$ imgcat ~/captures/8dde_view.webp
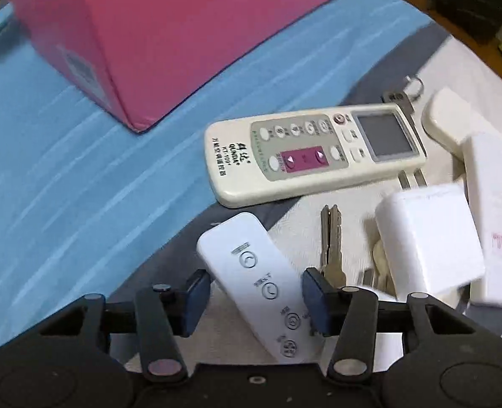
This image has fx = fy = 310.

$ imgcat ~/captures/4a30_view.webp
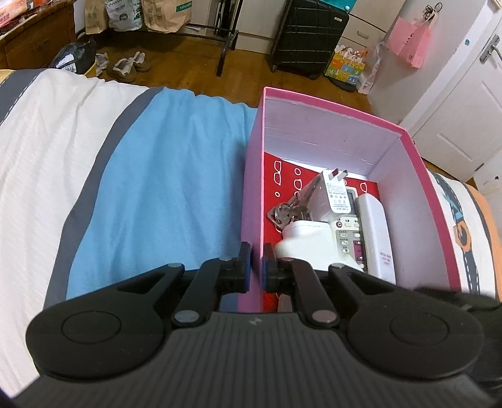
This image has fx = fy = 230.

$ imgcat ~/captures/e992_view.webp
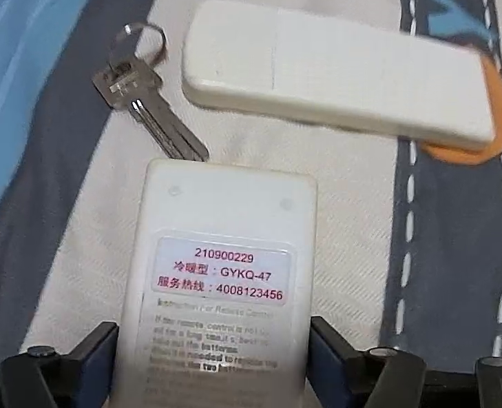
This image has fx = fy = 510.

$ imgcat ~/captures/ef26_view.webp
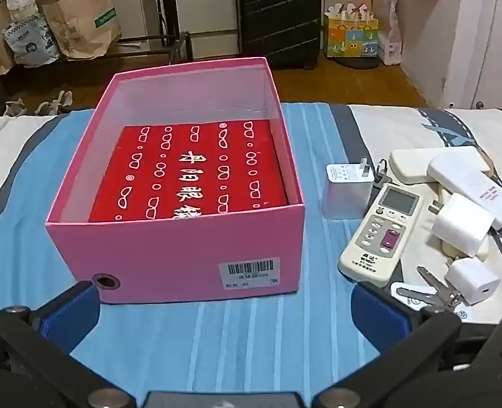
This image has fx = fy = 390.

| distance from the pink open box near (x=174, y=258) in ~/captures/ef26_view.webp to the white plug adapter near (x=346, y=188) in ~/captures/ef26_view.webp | 18.6 centimetres |
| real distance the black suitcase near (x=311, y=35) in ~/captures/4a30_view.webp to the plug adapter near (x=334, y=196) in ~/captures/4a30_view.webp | 126.1 centimetres |
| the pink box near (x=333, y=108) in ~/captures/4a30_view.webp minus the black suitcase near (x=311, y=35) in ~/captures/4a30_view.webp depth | -82.9 centimetres |
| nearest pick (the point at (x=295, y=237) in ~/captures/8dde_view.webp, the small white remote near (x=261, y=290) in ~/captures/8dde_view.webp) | the small white remote near (x=261, y=290) in ~/captures/8dde_view.webp |
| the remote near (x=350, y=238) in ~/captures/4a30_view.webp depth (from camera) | 25.2 centimetres |
